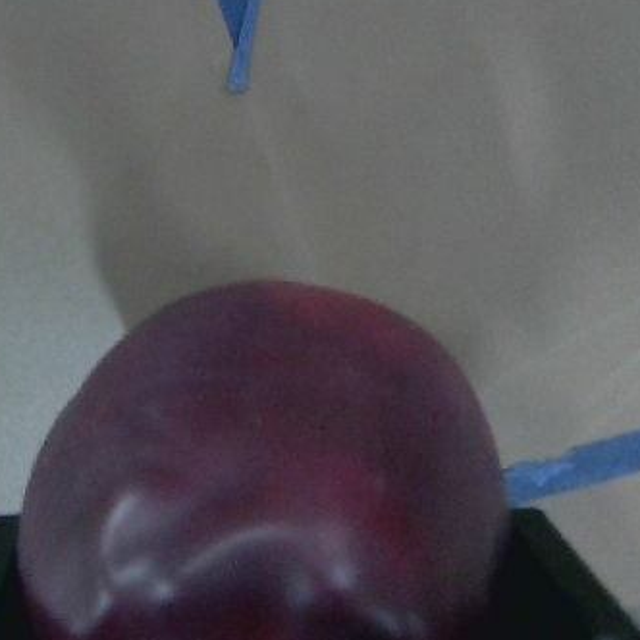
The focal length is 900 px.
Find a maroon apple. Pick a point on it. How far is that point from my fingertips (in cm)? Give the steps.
Where the fingertips would meet: pixel (260, 544), depth ≈ 16.0 cm
Maroon apple: pixel (265, 502), depth ≈ 11.5 cm
Ahead = object depth − fingertip depth = 11.5 − 16.0 = -4.5 cm
Right of the fingertips ≈ -0.3 cm
Down from the fingertips ≈ -2.2 cm
Total distance = √(ahead² + right² + down²) = √((-4.5)² + (-0.3)² + (-2.2)²) = 5.0 cm
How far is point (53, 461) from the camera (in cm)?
13.6
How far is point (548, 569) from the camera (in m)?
0.127
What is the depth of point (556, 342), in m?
0.179
